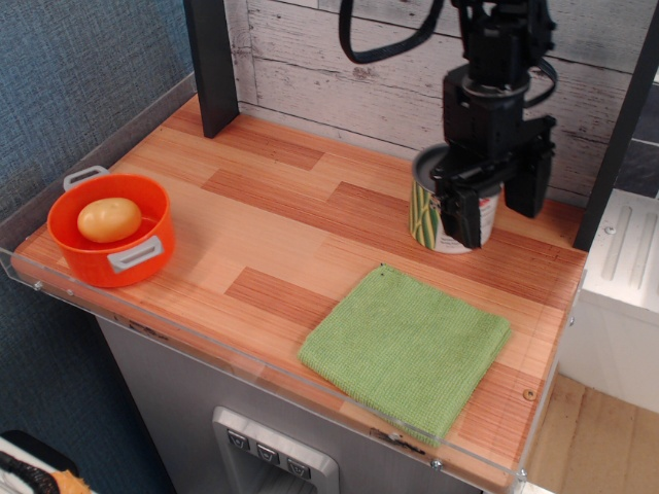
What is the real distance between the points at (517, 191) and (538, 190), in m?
0.019
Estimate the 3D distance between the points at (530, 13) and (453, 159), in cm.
9.9
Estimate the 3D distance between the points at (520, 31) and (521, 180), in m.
0.120
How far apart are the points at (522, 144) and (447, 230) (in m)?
0.076
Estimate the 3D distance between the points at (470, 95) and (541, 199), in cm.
10.7
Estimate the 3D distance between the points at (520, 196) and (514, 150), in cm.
5.9
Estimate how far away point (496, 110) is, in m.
0.378
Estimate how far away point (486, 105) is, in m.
0.379
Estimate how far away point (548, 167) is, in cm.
42.7
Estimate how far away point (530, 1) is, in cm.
33.3
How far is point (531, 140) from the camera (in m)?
0.412
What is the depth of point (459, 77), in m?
0.396
